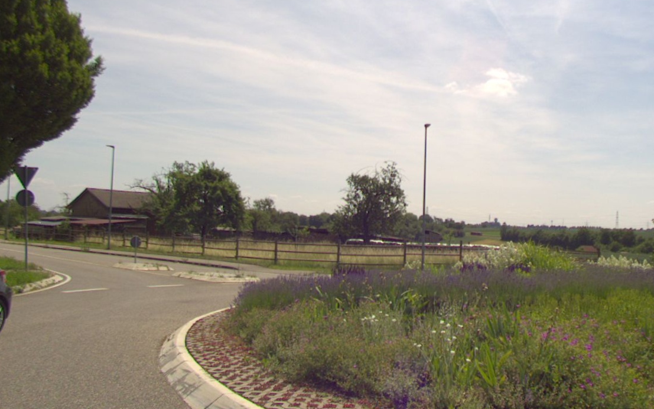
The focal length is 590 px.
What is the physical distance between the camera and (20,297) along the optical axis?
9.91 metres

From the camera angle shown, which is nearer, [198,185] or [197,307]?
[197,307]

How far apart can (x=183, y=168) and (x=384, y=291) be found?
61084 millimetres

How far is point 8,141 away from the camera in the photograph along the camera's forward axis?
17548 mm

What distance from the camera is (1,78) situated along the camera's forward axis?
16.5 metres

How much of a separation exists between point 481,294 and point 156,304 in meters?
9.88

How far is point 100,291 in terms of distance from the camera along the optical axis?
1817 centimetres

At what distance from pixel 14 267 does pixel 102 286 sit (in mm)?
10494

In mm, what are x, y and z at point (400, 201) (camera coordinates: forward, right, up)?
(50608, 6412, 227)

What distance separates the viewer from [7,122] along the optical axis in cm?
1720

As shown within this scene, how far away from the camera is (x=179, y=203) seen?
57014mm

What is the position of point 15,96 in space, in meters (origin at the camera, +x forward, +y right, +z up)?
(16.74, -8.40, 2.84)

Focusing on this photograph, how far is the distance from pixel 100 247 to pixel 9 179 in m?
34.2

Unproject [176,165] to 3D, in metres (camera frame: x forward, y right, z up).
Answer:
(66.85, -16.54, 4.24)

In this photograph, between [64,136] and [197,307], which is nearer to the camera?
[197,307]

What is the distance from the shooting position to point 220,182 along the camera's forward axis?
192 feet

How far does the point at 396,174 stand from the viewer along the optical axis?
5202 cm

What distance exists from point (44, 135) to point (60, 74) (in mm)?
2351

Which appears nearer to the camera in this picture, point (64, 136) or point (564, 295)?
point (564, 295)

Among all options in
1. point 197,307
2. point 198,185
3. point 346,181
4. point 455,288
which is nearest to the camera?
point 455,288

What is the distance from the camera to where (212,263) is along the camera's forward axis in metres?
38.0

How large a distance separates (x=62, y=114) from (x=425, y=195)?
65.9ft

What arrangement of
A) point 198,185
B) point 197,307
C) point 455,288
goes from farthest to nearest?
point 198,185 → point 197,307 → point 455,288
